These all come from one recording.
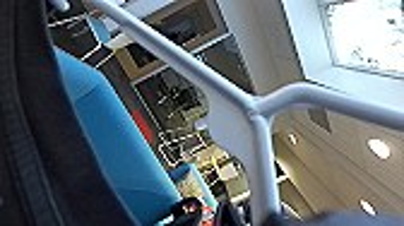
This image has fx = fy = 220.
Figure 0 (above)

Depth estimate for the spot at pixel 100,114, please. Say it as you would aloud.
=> one hundred twenty centimetres
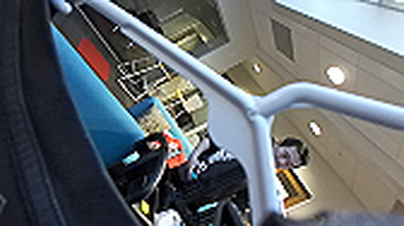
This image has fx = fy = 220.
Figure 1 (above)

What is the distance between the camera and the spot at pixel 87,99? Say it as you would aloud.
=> one hundred six centimetres
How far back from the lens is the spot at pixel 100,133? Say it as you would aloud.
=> one hundred twelve centimetres
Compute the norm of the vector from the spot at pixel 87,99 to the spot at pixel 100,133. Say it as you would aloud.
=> nineteen centimetres
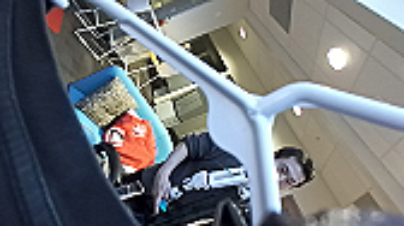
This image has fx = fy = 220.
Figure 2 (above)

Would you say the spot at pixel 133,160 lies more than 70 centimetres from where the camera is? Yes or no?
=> yes
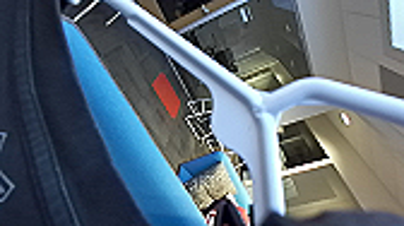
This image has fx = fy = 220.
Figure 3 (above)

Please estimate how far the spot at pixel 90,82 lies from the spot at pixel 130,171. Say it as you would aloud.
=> thirty-two centimetres
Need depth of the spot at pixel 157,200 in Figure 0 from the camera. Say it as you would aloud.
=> one hundred thirty-four centimetres
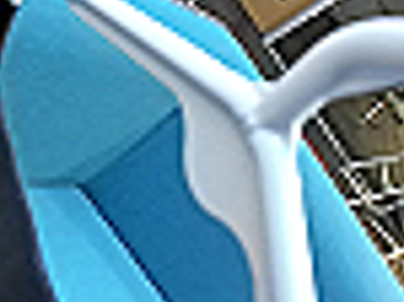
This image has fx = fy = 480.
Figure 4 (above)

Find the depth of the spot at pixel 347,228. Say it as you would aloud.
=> eighty centimetres
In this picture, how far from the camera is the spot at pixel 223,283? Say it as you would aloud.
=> eighty-one centimetres
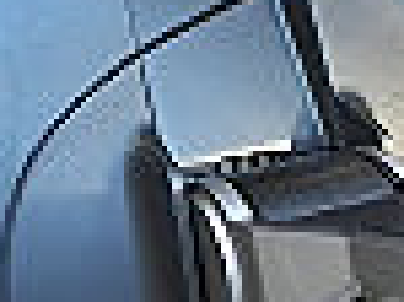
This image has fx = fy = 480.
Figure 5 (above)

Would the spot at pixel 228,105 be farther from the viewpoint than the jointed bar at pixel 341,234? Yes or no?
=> yes
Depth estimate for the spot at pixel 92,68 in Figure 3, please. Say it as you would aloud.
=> sixty-eight centimetres
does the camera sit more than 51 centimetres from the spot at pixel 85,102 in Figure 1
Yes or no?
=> yes
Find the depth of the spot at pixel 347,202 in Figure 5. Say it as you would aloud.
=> thirty-seven centimetres
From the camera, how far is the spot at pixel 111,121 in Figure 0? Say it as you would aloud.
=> one hundred twenty-two centimetres
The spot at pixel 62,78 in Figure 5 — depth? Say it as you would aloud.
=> forty centimetres
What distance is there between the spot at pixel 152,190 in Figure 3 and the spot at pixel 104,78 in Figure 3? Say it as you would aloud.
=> forty-two centimetres
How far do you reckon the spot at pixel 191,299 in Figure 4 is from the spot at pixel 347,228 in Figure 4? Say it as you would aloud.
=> twenty-eight centimetres
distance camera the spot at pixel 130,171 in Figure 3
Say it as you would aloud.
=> seventy-four centimetres
